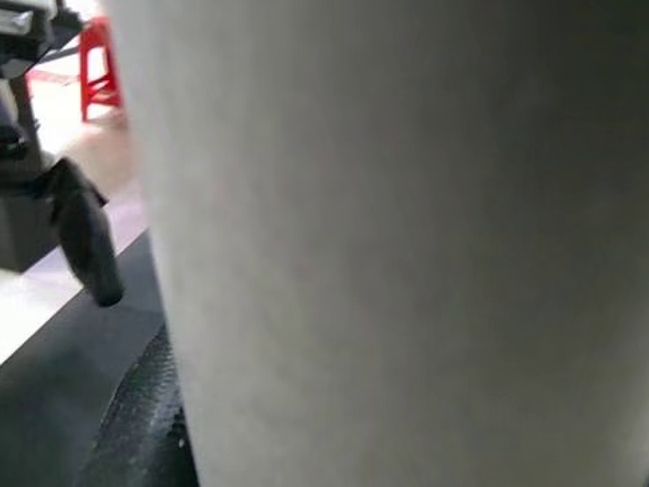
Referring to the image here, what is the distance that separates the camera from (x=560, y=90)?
4.0 centimetres

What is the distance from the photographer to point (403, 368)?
0.168ft

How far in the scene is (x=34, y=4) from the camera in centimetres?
18.9

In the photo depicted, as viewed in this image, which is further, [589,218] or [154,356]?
[154,356]

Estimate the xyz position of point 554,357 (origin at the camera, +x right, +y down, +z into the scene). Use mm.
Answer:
(21, 10, 51)

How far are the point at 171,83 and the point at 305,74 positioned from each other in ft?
0.039

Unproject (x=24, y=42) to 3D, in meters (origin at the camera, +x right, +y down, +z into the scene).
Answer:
(-0.112, -0.075, 0.196)

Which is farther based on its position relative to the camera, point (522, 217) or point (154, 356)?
point (154, 356)

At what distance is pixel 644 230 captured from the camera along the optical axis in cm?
4.6

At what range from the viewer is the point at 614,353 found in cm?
5.2

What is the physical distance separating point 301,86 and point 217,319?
0.025m

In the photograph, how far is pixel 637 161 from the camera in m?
0.043

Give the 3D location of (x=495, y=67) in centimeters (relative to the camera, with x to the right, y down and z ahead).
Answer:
(1.3, -1.3, 4.0)

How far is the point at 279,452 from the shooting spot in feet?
0.192

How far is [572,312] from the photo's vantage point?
0.049 meters

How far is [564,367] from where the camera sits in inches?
2.02

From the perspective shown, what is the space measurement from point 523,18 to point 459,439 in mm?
39

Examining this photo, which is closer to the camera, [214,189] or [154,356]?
[214,189]

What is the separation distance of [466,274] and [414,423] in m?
0.017

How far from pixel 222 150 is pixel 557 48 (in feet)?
0.090

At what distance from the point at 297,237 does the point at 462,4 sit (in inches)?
0.89
